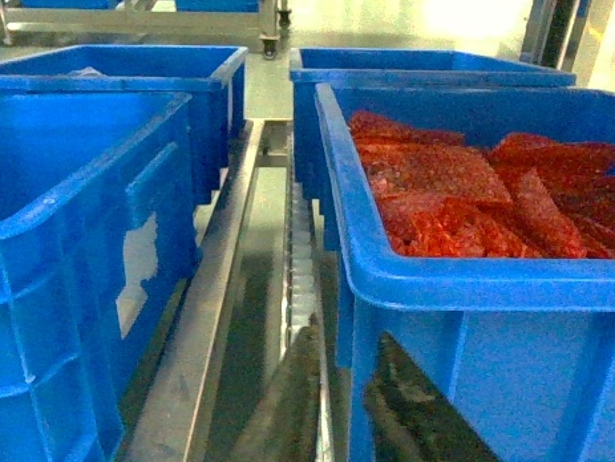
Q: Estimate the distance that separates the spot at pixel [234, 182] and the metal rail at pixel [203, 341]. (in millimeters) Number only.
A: 377
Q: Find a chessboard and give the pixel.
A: Not in the image
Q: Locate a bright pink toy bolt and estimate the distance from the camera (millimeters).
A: Can't see any bright pink toy bolt
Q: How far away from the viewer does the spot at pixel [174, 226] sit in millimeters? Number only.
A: 440
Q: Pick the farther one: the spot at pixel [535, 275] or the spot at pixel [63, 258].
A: spot at pixel [63, 258]
